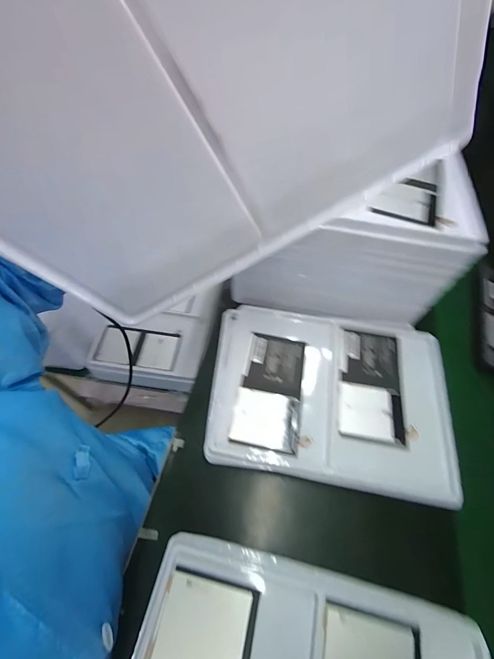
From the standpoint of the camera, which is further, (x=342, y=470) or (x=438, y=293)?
(x=438, y=293)

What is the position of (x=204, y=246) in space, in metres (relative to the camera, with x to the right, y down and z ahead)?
(-0.038, -0.074, 0.260)

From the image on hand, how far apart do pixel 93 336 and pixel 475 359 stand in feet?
2.449

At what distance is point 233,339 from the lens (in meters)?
0.478

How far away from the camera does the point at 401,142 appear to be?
0.705ft

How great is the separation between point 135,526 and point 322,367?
326 millimetres

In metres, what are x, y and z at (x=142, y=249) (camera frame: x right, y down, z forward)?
(-0.089, -0.068, 0.250)

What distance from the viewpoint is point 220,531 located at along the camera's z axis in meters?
0.383

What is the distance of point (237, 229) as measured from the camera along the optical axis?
0.840 ft

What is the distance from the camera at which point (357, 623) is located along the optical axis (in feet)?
0.933

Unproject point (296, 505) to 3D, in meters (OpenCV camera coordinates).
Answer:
(0.067, 0.242, 0.404)

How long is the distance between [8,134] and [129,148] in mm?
71

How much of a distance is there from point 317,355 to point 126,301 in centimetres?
29.7

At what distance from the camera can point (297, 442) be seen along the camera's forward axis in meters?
0.396

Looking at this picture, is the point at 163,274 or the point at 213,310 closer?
the point at 163,274

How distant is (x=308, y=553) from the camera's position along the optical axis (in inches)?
14.25

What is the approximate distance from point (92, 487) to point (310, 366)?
31.3cm

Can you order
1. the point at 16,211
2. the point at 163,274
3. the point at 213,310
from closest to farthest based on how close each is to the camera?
1. the point at 16,211
2. the point at 163,274
3. the point at 213,310

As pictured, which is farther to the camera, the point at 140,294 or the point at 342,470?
the point at 342,470

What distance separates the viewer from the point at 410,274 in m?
0.430

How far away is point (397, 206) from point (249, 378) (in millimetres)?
316

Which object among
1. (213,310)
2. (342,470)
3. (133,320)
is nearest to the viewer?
(133,320)

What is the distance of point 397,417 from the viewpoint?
412 mm
